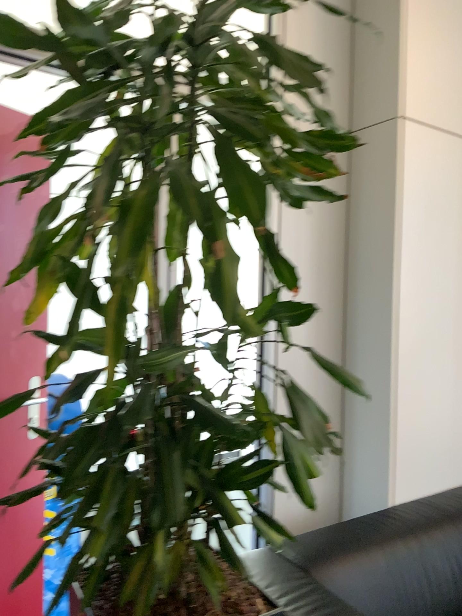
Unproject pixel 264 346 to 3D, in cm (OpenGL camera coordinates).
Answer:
(12, -15, -189)

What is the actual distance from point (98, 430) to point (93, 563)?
331mm

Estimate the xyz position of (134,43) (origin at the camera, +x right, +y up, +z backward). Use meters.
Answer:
(-0.19, 0.52, -1.01)

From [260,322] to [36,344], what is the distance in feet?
4.35

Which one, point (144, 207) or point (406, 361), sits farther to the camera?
point (406, 361)

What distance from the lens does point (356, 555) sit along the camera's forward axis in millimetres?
1609

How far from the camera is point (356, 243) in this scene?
2121 mm

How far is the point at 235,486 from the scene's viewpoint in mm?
1066

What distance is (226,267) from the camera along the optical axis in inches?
31.5

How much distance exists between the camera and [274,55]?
0.83m

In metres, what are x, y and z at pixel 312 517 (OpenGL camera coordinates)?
(0.33, -0.85, -2.07)

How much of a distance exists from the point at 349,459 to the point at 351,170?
47.1 inches

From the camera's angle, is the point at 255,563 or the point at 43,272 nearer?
the point at 43,272

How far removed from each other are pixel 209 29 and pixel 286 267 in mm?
567

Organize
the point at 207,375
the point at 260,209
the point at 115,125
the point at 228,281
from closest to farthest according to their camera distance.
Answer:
1. the point at 228,281
2. the point at 260,209
3. the point at 115,125
4. the point at 207,375

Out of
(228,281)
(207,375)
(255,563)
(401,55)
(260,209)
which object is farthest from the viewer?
(401,55)

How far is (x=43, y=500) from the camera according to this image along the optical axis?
6.33ft

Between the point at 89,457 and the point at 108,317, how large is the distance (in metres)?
0.26

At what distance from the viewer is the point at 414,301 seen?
2.06 meters

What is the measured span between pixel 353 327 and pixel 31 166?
1443 millimetres

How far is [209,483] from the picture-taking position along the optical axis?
1.08m

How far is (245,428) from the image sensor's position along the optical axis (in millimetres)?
1197
